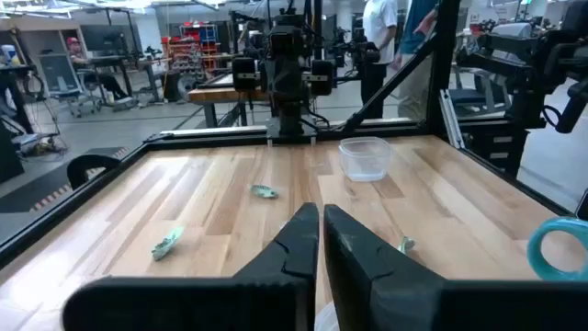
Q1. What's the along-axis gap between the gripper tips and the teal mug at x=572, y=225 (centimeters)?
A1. 12.1 cm

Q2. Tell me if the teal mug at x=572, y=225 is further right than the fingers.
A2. yes

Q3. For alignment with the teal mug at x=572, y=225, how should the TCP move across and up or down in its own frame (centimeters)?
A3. 22.2 cm right / 7.4 cm down

